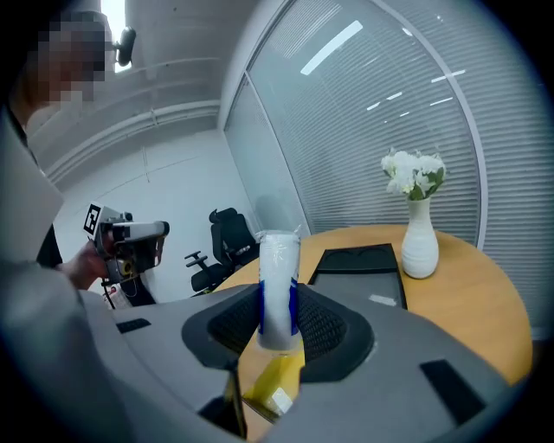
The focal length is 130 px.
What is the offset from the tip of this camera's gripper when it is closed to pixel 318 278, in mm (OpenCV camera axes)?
(112, 99, 206)

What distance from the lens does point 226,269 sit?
1.45 m

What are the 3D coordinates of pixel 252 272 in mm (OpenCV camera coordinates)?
(-123, 259, 609)

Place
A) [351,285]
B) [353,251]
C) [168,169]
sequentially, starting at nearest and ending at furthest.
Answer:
[351,285]
[353,251]
[168,169]

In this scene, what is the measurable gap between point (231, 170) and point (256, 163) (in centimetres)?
79.0

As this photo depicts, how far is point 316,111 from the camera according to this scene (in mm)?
622

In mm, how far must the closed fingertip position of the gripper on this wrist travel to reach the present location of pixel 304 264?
452

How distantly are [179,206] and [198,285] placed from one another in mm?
1143

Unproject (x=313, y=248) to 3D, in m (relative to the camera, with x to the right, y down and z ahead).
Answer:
(0.181, 0.147, 0.628)

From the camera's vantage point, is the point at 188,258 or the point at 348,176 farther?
the point at 188,258

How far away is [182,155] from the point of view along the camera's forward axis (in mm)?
1629

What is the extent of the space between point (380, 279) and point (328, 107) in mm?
815

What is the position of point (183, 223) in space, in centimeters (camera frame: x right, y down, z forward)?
(-134.2, 6.2, 164.5)

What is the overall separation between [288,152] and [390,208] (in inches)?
31.05

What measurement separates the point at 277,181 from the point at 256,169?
38.7 cm

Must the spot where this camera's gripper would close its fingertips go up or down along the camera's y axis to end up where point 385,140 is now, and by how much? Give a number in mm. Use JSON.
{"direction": "up", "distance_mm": 400}

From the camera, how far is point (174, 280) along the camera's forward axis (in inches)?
59.24

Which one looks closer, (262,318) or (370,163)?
(262,318)

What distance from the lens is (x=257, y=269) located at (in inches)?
24.45

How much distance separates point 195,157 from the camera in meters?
1.72

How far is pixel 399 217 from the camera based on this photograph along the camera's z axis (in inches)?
19.60

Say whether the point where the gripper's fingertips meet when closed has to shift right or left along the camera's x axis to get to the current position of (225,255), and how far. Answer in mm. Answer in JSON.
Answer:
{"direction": "left", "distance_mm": 604}

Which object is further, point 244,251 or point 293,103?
point 244,251

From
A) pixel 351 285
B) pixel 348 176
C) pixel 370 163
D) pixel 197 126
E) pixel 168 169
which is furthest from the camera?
pixel 197 126

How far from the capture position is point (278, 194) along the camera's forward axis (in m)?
1.28

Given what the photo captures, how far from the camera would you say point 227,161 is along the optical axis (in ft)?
6.34

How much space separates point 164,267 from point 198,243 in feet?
2.06
